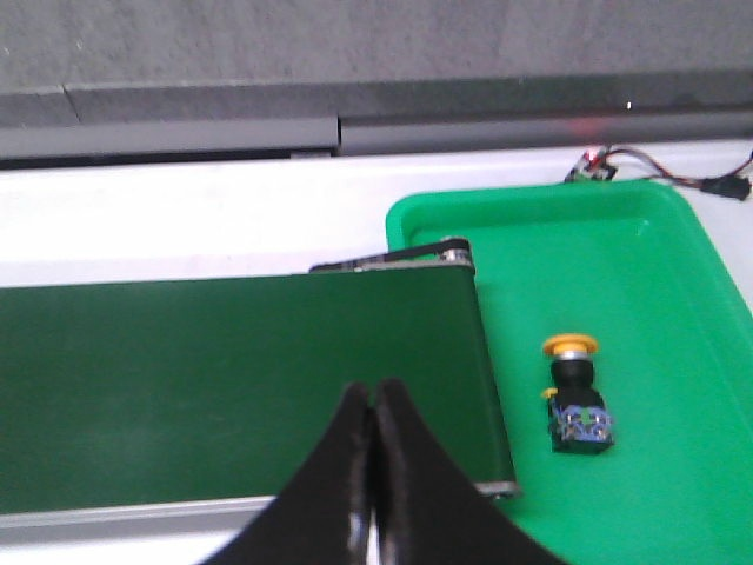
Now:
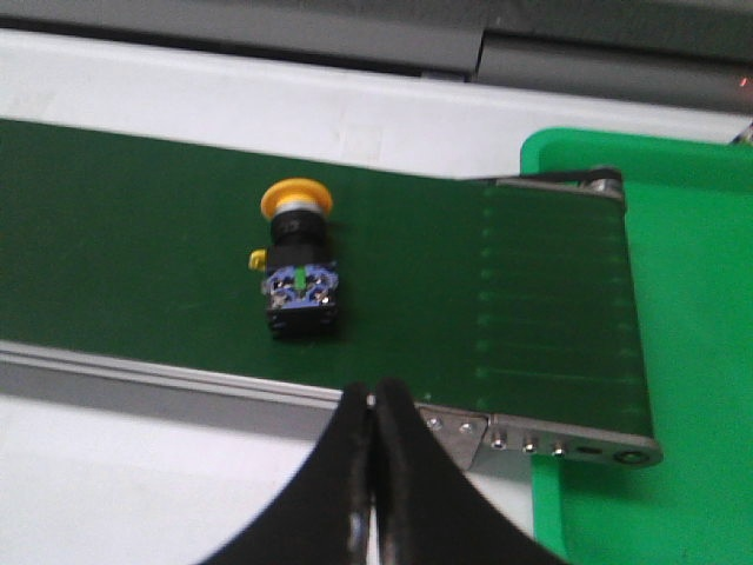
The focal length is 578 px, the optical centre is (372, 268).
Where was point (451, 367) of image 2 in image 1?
hidden
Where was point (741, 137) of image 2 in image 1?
[576, 168]
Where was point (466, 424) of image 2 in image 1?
hidden
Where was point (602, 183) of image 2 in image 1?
[452, 252]
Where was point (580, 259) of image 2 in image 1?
[441, 329]
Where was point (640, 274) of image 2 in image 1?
[504, 315]
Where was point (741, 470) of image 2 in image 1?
[604, 477]
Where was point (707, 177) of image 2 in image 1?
[547, 215]
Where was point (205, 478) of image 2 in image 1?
out of view
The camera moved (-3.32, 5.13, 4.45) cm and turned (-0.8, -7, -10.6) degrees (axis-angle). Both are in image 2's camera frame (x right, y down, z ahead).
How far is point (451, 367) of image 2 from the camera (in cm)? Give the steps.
Match in image 1: hidden, so can't triangulate
Depth by eye ≈ 28.3 cm
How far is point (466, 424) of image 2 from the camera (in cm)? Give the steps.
Match in image 1: hidden, so can't triangulate
Depth by eye ≈ 27.1 cm
